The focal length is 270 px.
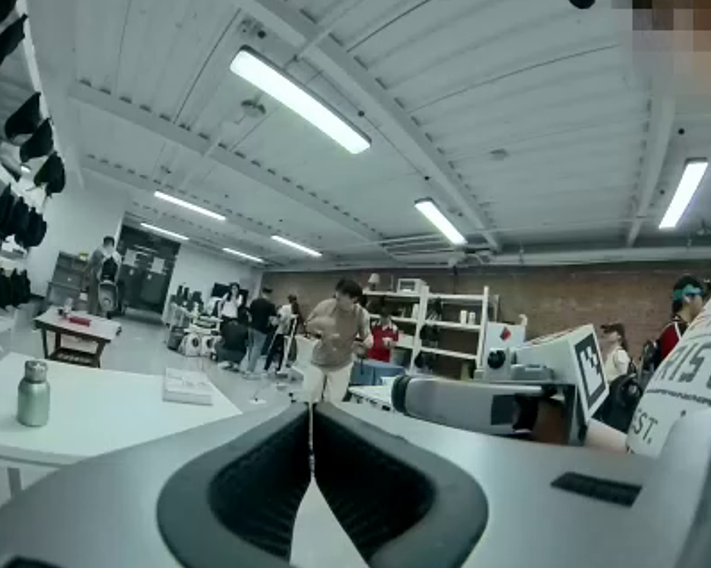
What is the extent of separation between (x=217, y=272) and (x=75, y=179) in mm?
3421

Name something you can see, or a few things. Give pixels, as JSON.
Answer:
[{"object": "bottle", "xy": [34, 393]}]

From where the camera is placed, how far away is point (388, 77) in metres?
1.672

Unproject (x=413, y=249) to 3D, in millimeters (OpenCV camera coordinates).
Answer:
(1020, -602, 4715)

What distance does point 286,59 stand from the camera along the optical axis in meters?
1.523

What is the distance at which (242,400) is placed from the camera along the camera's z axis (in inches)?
113.60

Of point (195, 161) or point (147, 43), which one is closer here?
point (147, 43)

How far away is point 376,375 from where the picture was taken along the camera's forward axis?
106.95 inches

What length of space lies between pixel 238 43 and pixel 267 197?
8.599 feet

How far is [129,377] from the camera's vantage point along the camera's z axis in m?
0.748

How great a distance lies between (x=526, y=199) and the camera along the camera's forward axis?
295.4 cm

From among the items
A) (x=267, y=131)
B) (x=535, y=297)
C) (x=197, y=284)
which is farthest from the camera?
(x=197, y=284)

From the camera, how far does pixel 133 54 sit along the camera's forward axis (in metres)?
1.288

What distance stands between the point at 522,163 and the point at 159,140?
4.071m

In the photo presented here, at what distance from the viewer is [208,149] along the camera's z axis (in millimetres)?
2452

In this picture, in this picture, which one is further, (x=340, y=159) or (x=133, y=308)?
(x=133, y=308)

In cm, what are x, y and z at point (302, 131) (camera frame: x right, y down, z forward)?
(-47.9, -150.4, 237.5)

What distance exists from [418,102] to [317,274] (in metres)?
4.027
